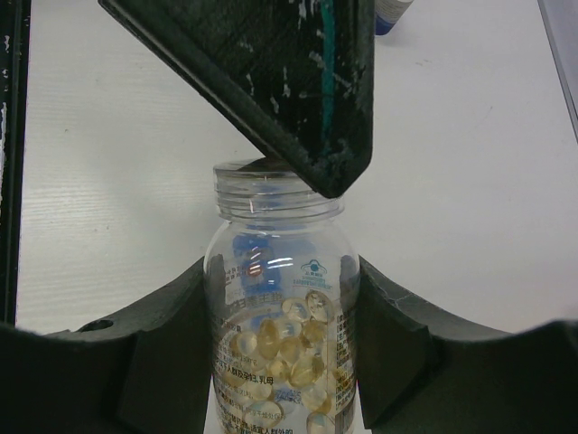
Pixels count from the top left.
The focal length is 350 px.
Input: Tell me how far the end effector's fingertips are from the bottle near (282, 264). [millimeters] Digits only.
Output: 57
